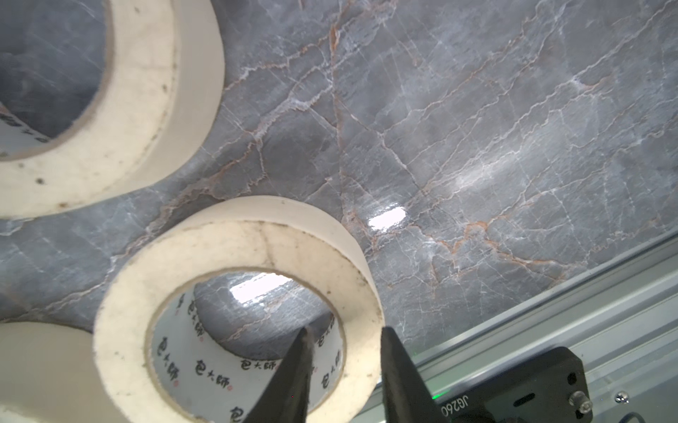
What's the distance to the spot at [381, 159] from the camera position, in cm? 12.5 cm
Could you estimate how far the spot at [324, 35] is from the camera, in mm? 108 mm
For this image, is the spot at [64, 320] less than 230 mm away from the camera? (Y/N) Y
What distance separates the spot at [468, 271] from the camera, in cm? 14.7 cm
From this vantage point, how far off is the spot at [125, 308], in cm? 8.6 cm
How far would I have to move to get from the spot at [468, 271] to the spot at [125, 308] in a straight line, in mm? 167 mm
